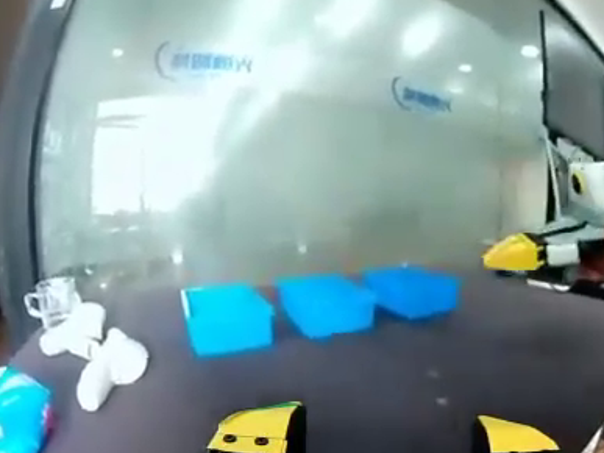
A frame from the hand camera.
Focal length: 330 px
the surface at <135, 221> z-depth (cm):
67.5
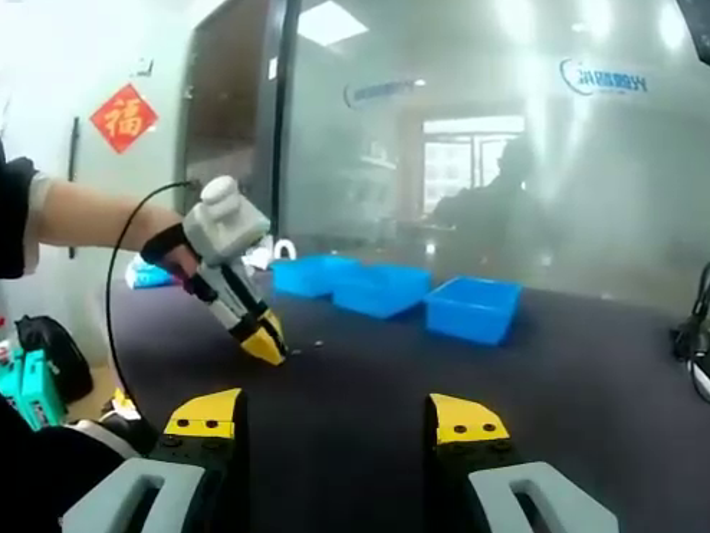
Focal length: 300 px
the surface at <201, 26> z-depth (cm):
134.4
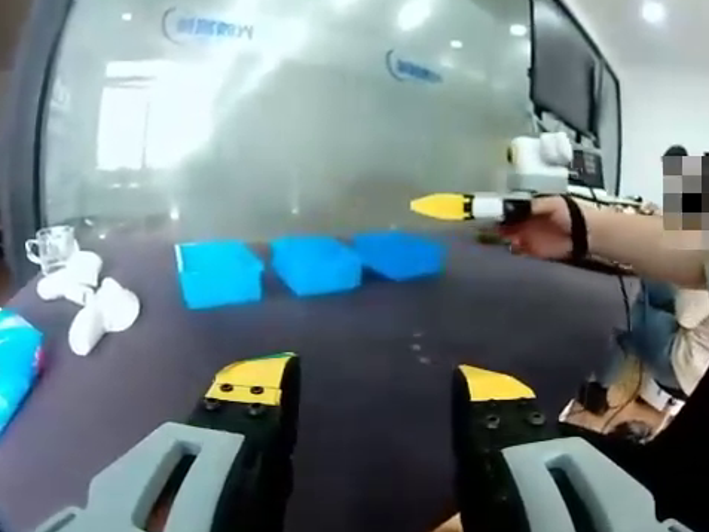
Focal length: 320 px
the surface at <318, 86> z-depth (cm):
71.7
